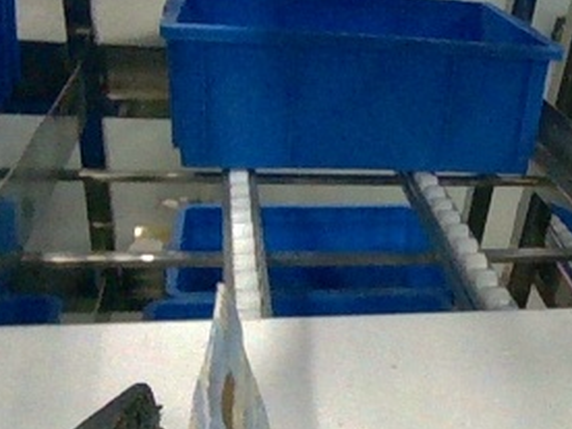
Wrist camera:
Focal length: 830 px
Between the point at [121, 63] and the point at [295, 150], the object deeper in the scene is the point at [121, 63].
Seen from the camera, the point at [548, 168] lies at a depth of 44 in.
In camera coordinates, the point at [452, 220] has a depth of 36 in.
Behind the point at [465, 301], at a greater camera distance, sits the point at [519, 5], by 17 in.
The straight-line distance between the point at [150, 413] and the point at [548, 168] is 43 in.
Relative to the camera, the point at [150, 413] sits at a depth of 4 in.
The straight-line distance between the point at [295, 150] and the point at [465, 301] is 13 in.
